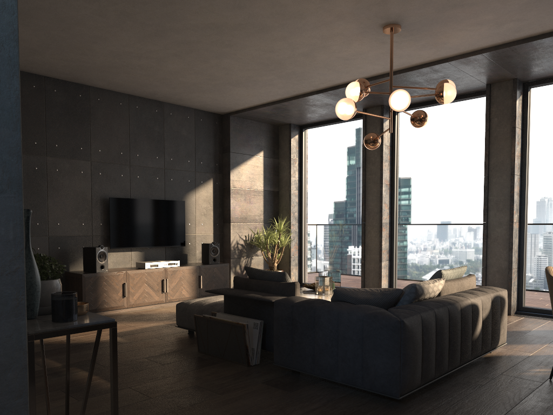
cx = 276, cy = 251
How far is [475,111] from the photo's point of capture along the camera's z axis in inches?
262

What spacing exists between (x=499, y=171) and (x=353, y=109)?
303cm

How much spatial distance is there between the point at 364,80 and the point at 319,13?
2.81 feet

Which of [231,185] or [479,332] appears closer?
[479,332]

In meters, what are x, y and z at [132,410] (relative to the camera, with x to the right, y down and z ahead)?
(-0.90, 1.00, 2.98)

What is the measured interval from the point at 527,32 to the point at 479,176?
2282 millimetres

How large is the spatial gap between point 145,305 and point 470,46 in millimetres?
5101

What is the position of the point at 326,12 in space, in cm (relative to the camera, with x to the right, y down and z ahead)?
(45, -213, 425)

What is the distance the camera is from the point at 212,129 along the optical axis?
26.3 feet

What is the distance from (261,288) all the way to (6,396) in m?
2.83

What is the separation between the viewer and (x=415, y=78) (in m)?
6.01

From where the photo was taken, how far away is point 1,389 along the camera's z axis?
1.35 metres

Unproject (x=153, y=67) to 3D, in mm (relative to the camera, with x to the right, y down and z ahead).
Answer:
(-1480, -2209, 5747)

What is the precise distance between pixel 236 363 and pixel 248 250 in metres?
4.54

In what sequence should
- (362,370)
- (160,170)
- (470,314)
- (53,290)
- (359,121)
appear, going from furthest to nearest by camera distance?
1. (359,121)
2. (160,170)
3. (470,314)
4. (362,370)
5. (53,290)

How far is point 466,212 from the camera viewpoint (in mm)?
6787

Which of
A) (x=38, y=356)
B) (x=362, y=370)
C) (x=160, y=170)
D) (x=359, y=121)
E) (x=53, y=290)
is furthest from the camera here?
(x=359, y=121)

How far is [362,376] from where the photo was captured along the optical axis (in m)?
3.17

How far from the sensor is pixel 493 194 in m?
6.27

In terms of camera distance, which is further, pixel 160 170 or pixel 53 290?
pixel 160 170

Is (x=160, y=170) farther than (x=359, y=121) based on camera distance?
No

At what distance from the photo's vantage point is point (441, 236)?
7.06m

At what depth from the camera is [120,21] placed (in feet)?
14.6
